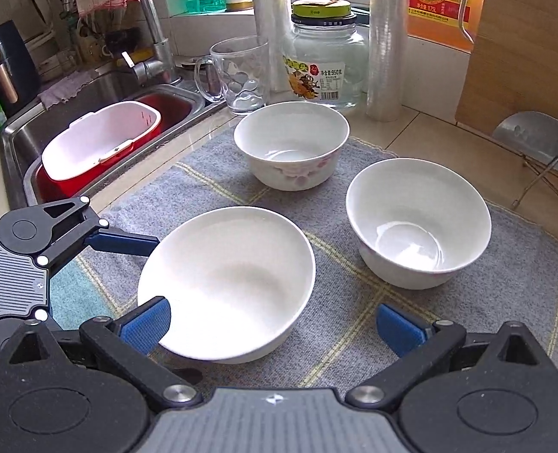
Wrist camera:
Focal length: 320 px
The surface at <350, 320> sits 21.4 cm from the camera.
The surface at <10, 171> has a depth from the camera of 43.8 cm.
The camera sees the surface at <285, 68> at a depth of 38.7 cm.
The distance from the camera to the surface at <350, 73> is 35.7 cm.
